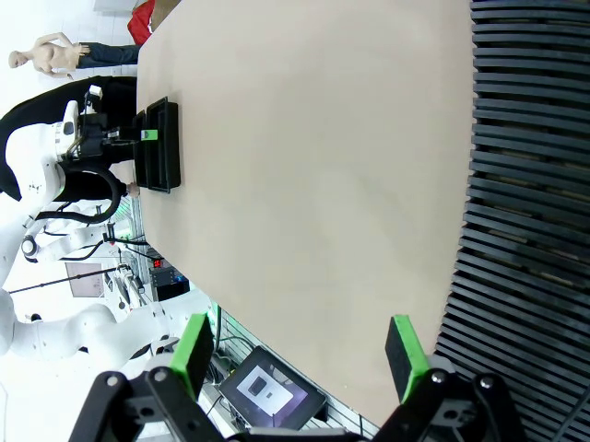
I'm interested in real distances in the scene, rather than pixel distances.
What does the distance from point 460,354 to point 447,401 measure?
0.13 metres

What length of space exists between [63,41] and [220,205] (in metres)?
2.88

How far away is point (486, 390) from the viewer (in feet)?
0.27

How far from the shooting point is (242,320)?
50.3 cm

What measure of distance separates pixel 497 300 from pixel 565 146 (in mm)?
101

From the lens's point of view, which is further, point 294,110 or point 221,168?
point 221,168

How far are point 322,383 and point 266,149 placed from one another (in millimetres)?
288

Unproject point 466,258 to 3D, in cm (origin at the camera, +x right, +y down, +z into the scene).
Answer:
(10.7, 1.8, 18.7)

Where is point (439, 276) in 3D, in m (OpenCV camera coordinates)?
(0.109, 0.035, 0.232)

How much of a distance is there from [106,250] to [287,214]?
8.519ft

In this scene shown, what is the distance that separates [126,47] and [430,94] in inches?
126.08

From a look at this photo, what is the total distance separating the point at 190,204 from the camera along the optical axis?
596 mm

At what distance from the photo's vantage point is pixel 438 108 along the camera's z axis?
209 mm

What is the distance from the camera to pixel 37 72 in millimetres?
2244

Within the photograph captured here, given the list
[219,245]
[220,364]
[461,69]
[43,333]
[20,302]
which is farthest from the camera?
[20,302]

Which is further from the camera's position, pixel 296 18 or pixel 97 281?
pixel 97 281

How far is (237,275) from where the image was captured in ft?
1.61

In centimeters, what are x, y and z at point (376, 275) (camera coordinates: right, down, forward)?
(7.1, 4.0, 28.1)

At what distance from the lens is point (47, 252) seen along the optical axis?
1526mm

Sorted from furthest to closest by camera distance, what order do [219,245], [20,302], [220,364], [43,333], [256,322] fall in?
[20,302]
[220,364]
[43,333]
[219,245]
[256,322]

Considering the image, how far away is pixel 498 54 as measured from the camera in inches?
5.77

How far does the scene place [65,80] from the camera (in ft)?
8.11

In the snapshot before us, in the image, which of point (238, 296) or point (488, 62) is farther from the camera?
point (238, 296)
